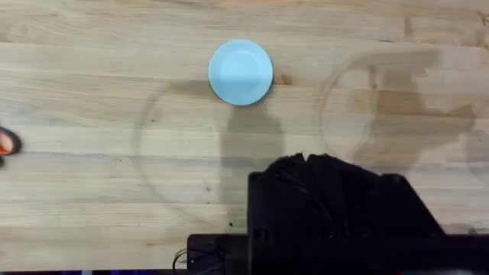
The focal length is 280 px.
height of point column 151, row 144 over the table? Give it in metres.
Approx. 0.000 m

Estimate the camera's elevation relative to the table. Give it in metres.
Approx. 0.513 m

